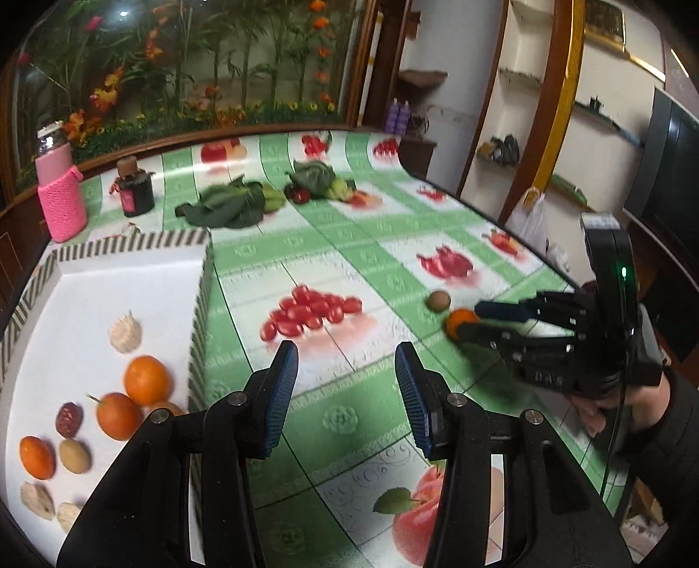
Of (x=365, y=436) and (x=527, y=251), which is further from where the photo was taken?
(x=527, y=251)

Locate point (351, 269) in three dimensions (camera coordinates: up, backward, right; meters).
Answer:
(0.016, -0.283, 0.005)

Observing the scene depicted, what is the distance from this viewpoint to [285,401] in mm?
91

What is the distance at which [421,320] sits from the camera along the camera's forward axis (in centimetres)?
24.2

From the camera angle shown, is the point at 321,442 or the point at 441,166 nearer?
the point at 321,442

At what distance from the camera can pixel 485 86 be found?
1104 mm

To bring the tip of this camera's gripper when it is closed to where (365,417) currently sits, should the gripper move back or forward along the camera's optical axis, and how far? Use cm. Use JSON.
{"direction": "forward", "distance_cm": 3.3}

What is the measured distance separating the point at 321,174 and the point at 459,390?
34.4cm

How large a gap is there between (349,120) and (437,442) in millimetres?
1551

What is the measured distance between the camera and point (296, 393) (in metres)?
0.170

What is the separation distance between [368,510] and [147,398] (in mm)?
146

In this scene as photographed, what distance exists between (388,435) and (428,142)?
1.738 m

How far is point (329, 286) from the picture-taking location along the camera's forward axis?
10.10 inches

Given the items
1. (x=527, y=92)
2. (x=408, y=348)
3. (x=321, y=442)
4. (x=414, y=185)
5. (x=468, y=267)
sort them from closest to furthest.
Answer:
(x=408, y=348) → (x=321, y=442) → (x=468, y=267) → (x=414, y=185) → (x=527, y=92)

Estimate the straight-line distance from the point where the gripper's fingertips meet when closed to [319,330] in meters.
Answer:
0.086

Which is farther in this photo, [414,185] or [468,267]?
[414,185]

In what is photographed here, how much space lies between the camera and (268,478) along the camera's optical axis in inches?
4.77

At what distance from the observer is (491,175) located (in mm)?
1261

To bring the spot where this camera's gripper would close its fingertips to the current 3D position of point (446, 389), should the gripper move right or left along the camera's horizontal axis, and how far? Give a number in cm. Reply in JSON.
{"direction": "right", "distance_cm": 3.5}

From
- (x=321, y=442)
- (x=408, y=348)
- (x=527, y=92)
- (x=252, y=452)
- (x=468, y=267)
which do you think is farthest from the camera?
(x=527, y=92)

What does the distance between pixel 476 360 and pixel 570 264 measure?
1.342 metres

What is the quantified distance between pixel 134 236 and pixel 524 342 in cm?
35.7

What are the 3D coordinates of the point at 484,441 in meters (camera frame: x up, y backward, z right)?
(-0.042, -0.057, 0.038)

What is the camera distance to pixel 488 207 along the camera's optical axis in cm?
134.7

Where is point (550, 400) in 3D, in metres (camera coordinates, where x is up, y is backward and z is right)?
(-0.108, -0.181, 0.192)

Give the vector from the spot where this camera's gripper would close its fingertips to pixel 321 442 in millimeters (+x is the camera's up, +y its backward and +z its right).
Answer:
(-63, -15, -15)

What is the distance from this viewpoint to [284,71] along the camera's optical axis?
3.213 ft
